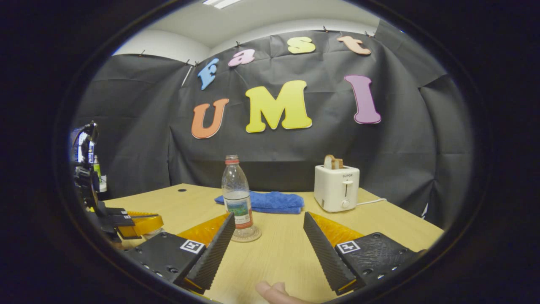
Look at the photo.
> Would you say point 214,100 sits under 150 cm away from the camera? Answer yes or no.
Yes.
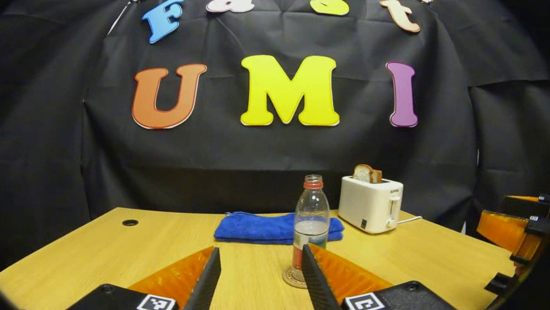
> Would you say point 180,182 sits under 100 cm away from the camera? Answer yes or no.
Yes.
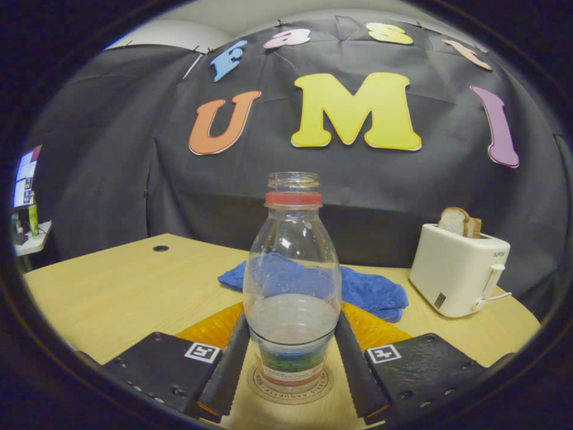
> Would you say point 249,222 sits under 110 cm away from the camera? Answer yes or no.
Yes.
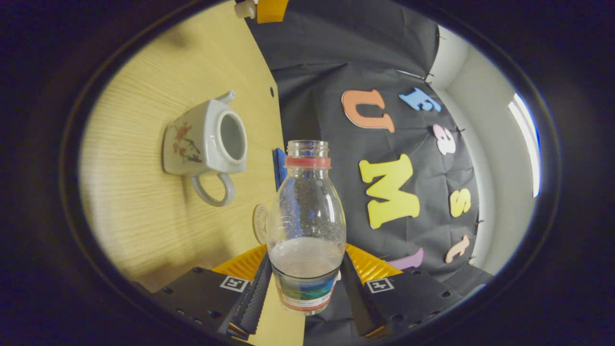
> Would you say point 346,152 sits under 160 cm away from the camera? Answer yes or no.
Yes.
